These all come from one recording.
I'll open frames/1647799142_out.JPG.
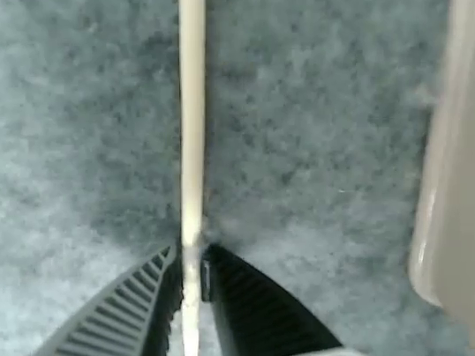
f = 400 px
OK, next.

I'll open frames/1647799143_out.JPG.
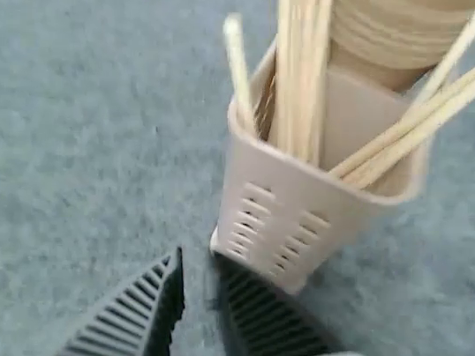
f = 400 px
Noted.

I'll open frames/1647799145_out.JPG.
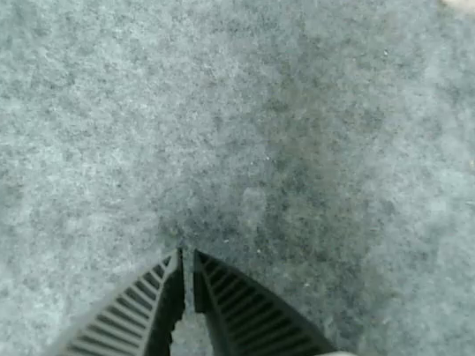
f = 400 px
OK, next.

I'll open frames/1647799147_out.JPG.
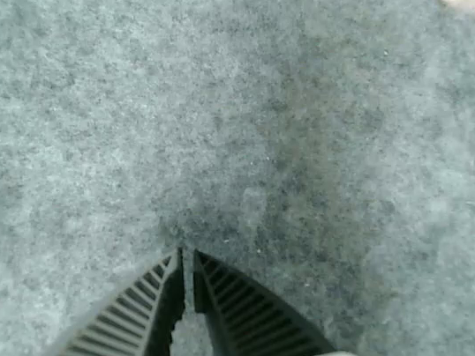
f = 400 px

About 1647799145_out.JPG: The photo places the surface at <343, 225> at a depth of 159 millimetres.
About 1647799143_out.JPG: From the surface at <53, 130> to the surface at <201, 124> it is 130 millimetres.
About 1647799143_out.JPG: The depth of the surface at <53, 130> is 342 millimetres.
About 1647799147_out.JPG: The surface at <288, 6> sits 167 millimetres from the camera.
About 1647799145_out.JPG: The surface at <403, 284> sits 159 millimetres from the camera.
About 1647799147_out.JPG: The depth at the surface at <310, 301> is 157 millimetres.
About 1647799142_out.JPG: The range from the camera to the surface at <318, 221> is 116 millimetres.
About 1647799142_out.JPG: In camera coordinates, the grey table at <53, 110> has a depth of 97 millimetres.
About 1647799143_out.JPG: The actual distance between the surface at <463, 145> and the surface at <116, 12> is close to 334 millimetres.
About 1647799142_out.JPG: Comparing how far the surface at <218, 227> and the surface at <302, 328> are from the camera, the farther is the surface at <218, 227>.
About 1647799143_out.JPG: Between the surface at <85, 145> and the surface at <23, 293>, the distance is 125 millimetres.
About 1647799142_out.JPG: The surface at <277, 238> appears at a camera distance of 117 millimetres.
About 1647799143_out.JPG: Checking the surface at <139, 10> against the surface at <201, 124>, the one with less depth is the surface at <201, 124>.
